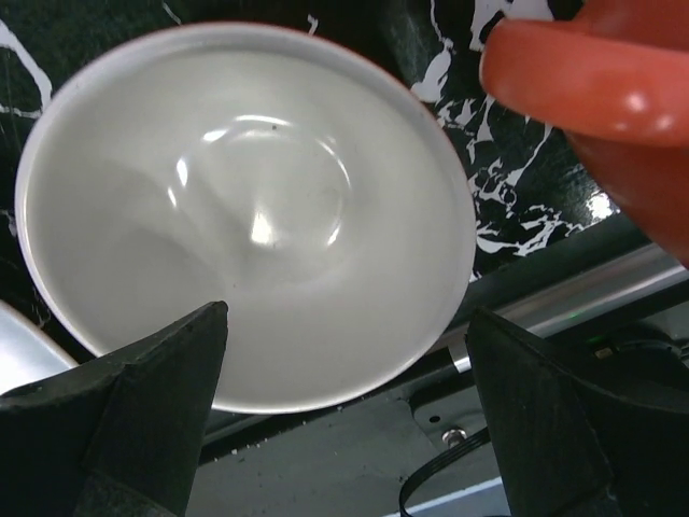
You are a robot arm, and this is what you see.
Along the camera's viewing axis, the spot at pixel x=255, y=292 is 16 cm out.
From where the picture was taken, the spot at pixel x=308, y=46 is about 9 cm away.
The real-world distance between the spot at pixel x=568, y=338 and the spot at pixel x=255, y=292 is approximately 15 cm.
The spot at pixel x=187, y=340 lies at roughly 11 cm from the camera.
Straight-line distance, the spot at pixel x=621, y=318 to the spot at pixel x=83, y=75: 23 cm.
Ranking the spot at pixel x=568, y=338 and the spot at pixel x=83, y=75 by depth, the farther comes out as the spot at pixel x=568, y=338.
